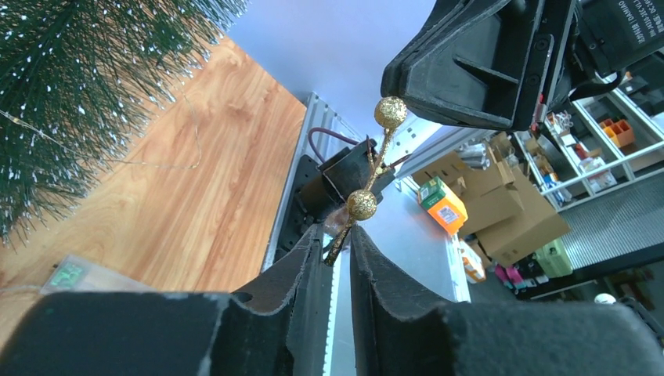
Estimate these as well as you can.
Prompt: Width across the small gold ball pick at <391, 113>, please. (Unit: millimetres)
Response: My estimate is 13 millimetres.

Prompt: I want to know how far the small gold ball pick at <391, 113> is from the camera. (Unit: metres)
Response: Approximately 0.132 metres.

